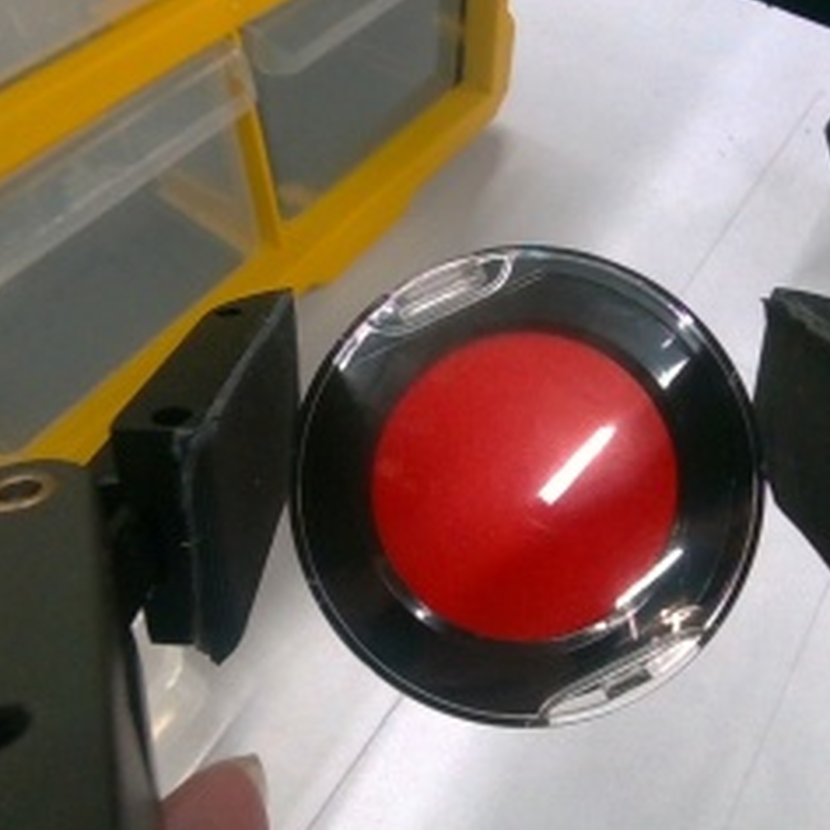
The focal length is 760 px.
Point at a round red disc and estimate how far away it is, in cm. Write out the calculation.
Position in the image: (523, 471)
Edge pixels: (523, 334), (523, 639)
Size in pixels = 639 - 334 = 305 px
True size ≈ 3.5 cm
Depth = focal length × true size / size in pixels = 760 × 3.5 / 305 = 8.7 cm
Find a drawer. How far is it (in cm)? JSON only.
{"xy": [379, 64], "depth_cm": 27.6}
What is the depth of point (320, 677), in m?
0.22
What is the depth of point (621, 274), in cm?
9.2
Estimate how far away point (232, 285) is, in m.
0.26
